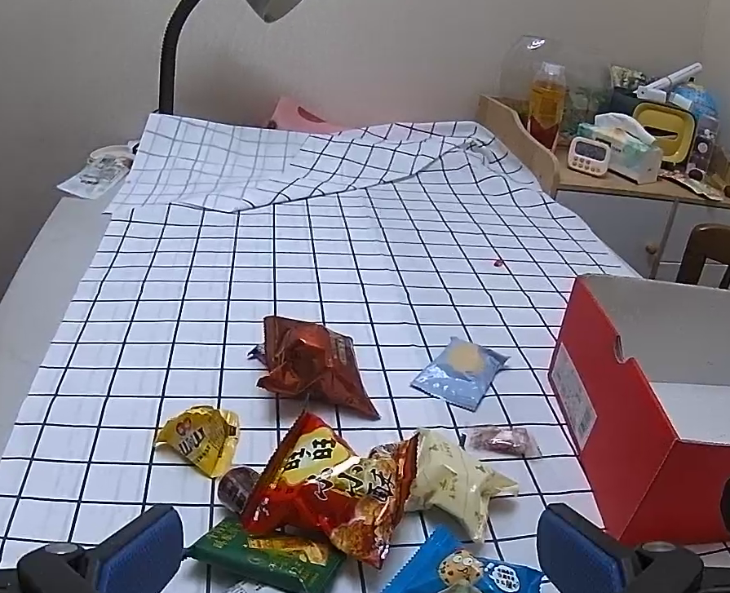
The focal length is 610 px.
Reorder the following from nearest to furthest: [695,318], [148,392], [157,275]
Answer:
[148,392]
[695,318]
[157,275]

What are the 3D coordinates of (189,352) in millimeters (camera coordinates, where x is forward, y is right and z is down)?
(539, -159, 49)

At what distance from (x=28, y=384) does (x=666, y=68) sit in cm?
147.3

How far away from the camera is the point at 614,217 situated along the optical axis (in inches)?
42.28

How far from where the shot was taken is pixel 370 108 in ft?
4.019

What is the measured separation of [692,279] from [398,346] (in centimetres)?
74.8

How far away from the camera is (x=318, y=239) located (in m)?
0.772

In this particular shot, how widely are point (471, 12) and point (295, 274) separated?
31.59 inches

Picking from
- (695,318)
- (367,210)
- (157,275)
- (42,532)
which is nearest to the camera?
(42,532)

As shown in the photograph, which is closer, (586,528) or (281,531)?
(586,528)

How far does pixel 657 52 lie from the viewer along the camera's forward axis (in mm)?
1279

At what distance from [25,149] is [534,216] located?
973mm

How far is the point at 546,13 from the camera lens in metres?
1.193

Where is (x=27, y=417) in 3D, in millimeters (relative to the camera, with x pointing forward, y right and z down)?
(437, -276, 92)

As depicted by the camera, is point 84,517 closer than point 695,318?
Yes

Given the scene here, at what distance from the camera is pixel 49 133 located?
1.077 m

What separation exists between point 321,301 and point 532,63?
74.6 cm

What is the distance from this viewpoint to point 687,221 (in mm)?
1116

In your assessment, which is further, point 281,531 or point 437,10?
point 437,10

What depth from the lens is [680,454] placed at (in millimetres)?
334

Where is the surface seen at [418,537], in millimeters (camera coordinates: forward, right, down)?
(385, 36, 160)

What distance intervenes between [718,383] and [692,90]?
97.7cm

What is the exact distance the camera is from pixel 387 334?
0.598 meters
